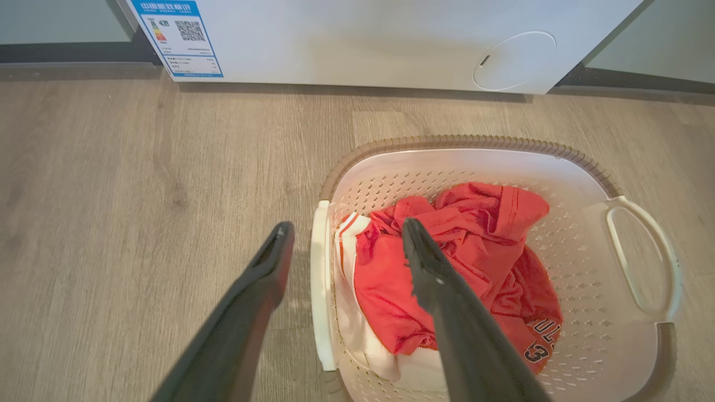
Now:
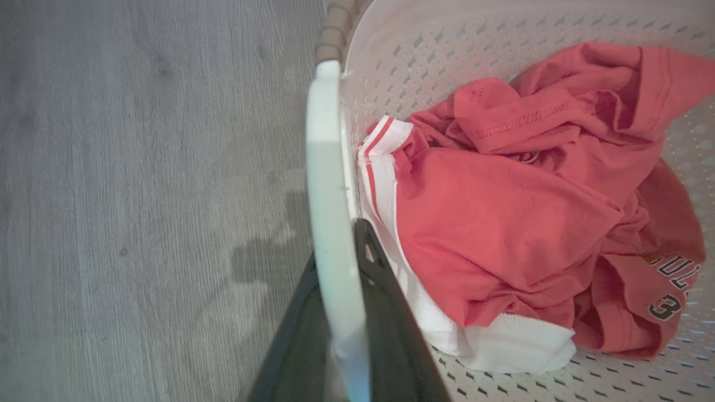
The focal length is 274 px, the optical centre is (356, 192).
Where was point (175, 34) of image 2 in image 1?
[198, 162]
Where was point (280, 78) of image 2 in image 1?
[304, 217]
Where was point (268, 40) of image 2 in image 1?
[295, 175]
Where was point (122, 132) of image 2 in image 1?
[117, 268]
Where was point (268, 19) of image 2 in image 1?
[298, 153]
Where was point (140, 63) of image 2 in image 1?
[154, 190]
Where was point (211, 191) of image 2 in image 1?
hidden
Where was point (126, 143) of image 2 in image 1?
[118, 283]
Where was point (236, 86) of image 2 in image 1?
[255, 224]
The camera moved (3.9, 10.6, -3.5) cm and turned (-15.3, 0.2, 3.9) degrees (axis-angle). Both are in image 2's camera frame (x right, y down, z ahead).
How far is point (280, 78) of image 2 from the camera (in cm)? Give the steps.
Same point in image 1: (304, 217)
Lens distortion: small
With the camera's turn undone = (304, 217) rotated by (15.3, -0.2, -3.9) degrees = (302, 147)
Disparity in y = 147 − 78 = 69 px
Pixels from centre = 147 − 192 = -45 px
Depth = (focal length × move down − pixels from centre × move ahead) ÷ disparity = (274 × 10.6 − (-45) × (-3.5)) ÷ 69 = (2904.4 − 157.5) ÷ 69 = 2746.9 ÷ 69 = 39.8 cm
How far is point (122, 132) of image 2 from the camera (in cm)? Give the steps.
Same point in image 1: (117, 268)
Lens distortion: too large to triangulate
Estimated depth ≈ 36.2 cm
